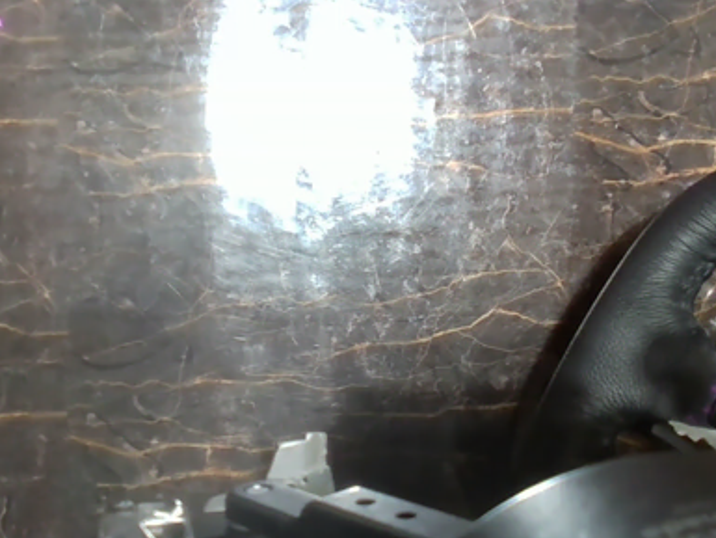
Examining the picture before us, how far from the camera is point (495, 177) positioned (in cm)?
42.2

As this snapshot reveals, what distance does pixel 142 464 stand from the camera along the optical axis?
424 millimetres

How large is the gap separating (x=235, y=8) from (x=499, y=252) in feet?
0.588

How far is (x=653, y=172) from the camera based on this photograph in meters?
0.423

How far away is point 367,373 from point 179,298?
102mm

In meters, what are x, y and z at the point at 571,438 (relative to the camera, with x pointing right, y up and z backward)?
(0.085, -0.067, -0.338)

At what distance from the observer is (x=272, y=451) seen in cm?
42.6

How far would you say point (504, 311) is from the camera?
0.426 metres

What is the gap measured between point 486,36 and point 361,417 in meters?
0.200

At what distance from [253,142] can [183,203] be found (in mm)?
47

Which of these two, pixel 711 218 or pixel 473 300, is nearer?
pixel 711 218

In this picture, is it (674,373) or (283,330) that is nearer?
(674,373)

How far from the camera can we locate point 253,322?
1.386 ft

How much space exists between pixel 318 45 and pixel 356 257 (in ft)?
0.352

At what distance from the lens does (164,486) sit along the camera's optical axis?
425 mm

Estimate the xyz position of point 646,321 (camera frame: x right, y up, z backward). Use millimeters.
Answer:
(112, -20, -330)

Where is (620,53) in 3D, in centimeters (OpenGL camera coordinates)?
(13.0, 10.7, -41.9)

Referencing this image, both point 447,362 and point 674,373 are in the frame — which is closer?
point 674,373

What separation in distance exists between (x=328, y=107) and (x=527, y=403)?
0.179m

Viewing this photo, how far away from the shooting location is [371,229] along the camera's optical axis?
0.422 meters

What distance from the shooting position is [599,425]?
33.4 cm
